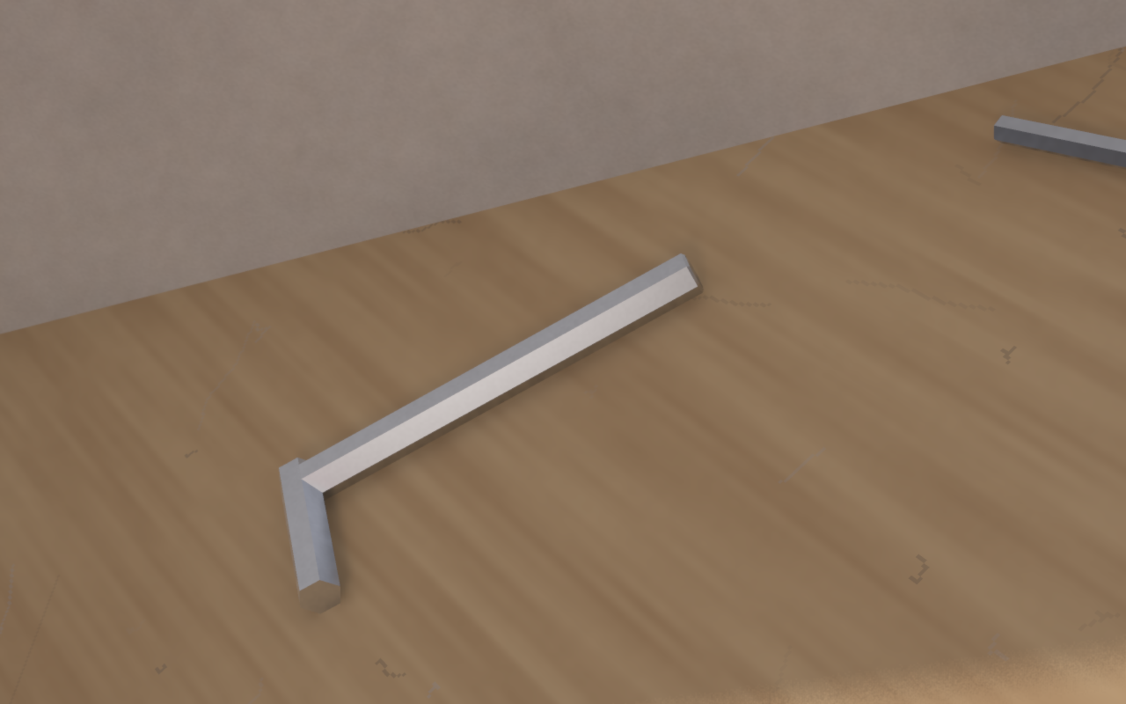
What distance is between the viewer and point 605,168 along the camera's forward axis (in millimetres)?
399

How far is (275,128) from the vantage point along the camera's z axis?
405 mm

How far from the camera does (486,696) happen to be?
1.080 feet

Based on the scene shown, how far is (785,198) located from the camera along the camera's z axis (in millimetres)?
374

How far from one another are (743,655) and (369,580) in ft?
0.248

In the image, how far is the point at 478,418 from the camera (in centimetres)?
37.3

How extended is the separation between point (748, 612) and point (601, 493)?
40 mm

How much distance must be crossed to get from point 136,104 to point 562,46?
8.5 cm

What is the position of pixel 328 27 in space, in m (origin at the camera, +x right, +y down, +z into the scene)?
(-0.042, -0.058, 0.384)

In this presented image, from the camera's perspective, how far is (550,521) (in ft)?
1.141

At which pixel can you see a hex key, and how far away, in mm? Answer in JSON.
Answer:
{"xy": [457, 410], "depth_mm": 370}

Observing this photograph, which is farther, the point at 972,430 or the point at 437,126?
the point at 437,126

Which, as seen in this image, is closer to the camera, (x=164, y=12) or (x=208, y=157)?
(x=164, y=12)

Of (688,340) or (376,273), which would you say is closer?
(688,340)

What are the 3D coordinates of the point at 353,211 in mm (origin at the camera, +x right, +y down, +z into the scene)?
(-41, -27, 419)

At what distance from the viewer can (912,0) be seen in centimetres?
35.9

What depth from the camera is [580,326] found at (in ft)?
1.201

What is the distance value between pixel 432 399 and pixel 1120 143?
0.121 m
